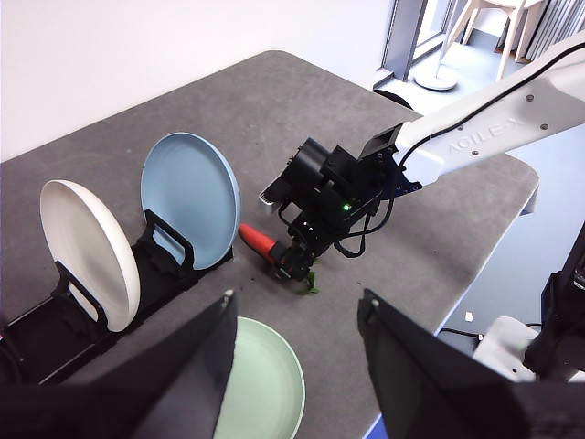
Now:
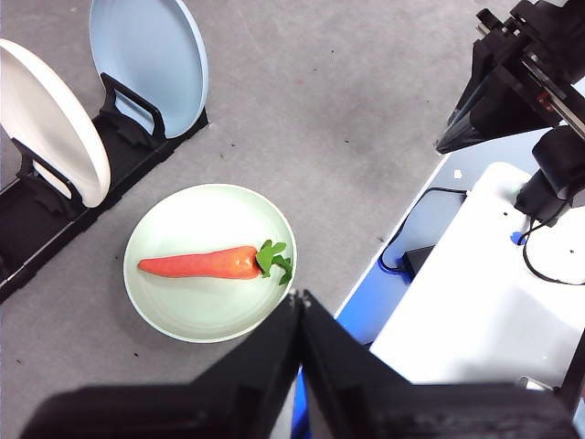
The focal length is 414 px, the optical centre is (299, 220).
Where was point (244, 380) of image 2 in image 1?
on the gripper
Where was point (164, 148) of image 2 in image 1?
[189, 278]
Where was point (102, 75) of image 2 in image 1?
[146, 211]
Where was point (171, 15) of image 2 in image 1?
[215, 168]
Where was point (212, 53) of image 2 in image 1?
[243, 196]
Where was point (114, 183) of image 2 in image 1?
[139, 308]
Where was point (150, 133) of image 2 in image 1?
[180, 263]
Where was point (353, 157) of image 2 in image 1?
hidden
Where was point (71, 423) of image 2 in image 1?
on the gripper
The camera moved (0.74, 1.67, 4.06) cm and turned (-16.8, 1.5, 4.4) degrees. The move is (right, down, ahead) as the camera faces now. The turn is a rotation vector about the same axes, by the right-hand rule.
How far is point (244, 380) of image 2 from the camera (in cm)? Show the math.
Match in image 1: it moves with the camera, so can't triangulate
Depth ≈ 7.8 cm
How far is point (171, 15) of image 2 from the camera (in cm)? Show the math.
Match in image 1: (215, 168)
Lens distortion: small
Corrected for the turn = (215, 168) rotated by (16.8, -1.5, -4.4) degrees = (187, 43)
Parallax in y = 43 - 15 = 28 px
Pixels from centre = 43 - 220 = -177 px
Depth = (focal length × move down - pixels from centre × move ahead) / parallax = (414 × 1.67 - (-177) × 4.06) / 28 = (691.38 - (-718.62)) / 28 = 1410 / 28 = 50.4 cm
